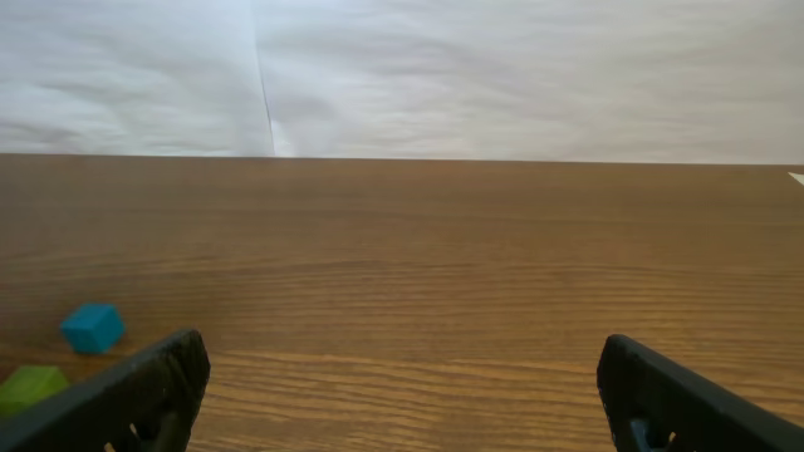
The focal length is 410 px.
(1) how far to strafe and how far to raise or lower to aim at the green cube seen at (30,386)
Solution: Left: 9 in, down: 5 in.
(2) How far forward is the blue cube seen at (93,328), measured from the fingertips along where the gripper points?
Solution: 6 in.
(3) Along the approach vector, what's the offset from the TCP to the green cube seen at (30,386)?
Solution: 4 in.
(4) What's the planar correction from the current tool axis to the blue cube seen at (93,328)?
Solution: Left: 9 in, down: 5 in.
